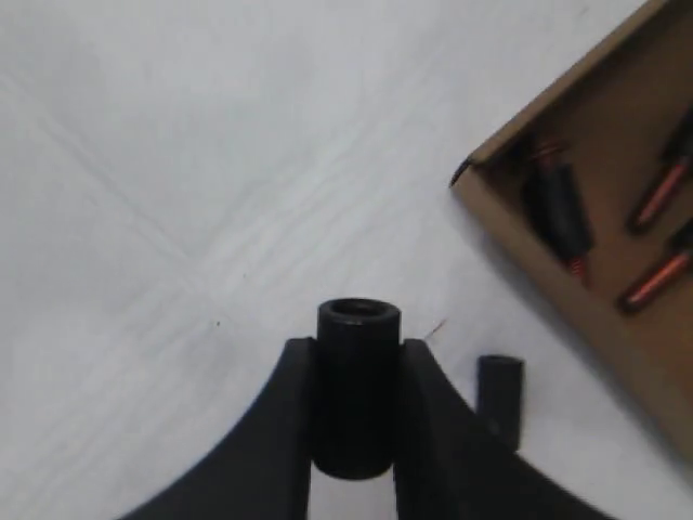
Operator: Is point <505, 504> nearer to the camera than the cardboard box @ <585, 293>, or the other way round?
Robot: Point <505, 504>.
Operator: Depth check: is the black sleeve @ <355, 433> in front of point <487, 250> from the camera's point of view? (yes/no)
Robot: Yes.
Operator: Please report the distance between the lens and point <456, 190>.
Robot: Around 21.3 centimeters.
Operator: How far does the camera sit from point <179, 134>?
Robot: Around 23.7 centimeters.
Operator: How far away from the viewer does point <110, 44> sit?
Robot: Around 23.8 centimeters.
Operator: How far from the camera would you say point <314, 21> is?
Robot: Around 23.6 centimeters.
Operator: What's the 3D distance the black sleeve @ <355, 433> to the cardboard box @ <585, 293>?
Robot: Around 11.6 centimeters.
